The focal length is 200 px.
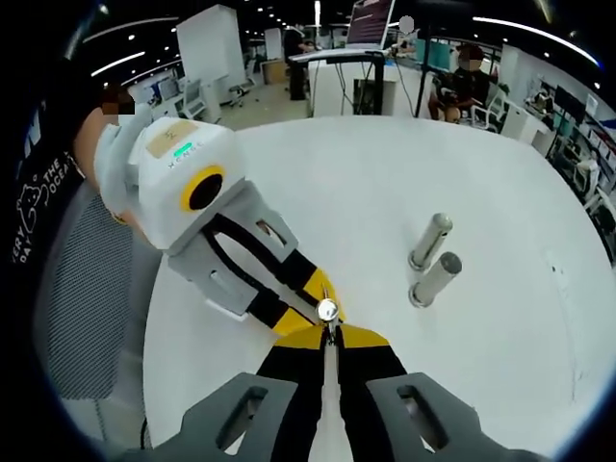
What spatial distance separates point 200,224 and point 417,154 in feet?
1.186

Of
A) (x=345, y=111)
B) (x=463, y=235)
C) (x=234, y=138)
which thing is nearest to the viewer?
(x=234, y=138)

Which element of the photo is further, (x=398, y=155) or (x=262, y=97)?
(x=262, y=97)

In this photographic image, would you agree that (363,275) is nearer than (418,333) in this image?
No

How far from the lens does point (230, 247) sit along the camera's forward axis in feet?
0.735

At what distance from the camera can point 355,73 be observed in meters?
1.353

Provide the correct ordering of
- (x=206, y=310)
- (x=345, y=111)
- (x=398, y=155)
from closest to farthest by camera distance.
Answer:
(x=206, y=310)
(x=398, y=155)
(x=345, y=111)

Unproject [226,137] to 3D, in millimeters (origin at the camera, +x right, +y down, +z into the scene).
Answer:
(-43, -45, 79)

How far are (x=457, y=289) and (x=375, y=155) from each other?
0.818 ft

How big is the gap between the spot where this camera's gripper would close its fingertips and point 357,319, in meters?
0.054

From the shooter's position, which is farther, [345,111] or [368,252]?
[345,111]

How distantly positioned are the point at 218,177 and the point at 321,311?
9.5 centimetres

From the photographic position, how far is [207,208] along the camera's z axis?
10.5 cm

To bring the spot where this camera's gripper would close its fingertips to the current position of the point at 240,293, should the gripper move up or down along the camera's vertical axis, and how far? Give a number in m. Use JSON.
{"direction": "up", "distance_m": 0.024}

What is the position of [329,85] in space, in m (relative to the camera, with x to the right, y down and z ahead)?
(0.080, -1.291, 1.415)

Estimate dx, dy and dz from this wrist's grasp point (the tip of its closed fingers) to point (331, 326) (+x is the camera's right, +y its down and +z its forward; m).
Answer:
(0.003, -0.006, -0.009)

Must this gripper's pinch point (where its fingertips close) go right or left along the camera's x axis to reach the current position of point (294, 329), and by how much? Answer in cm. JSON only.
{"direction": "left", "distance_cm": 2.2}

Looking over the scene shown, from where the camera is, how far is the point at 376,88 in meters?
0.613

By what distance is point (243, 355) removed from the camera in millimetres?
151

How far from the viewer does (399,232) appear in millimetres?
223

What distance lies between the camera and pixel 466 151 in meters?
0.346

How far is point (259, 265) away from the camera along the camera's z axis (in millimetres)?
209

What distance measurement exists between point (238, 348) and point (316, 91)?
1.897 meters

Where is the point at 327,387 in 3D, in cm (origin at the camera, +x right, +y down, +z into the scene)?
(0.6, 12.3, 13.3)

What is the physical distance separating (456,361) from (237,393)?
0.185m

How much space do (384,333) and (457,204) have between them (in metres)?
0.213

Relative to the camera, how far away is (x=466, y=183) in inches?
10.88
